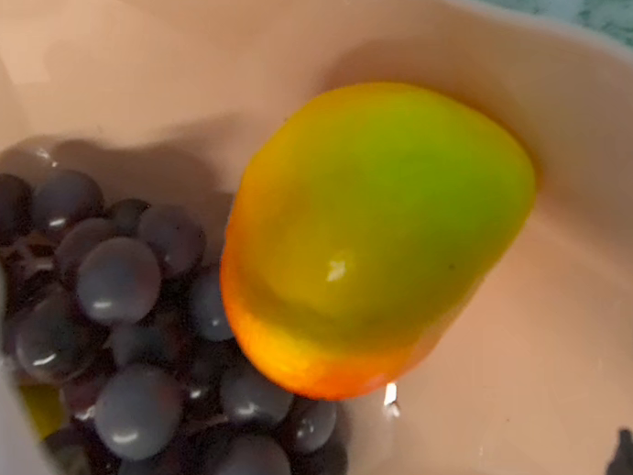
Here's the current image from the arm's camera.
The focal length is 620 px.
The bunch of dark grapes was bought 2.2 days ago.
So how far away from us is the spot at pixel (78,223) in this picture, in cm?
In this image, the depth of the spot at pixel (78,223) is roughly 15.6 centimeters.
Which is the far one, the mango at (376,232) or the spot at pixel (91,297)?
Checking the mango at (376,232) against the spot at pixel (91,297), the farther from the camera turns out to be the spot at pixel (91,297).
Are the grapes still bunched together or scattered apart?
bunched together
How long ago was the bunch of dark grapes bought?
2.2 days ago
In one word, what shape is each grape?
round
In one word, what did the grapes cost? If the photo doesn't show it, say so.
unknown
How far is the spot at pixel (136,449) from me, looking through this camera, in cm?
In camera coordinates, the spot at pixel (136,449) has a depth of 14.3 centimeters.
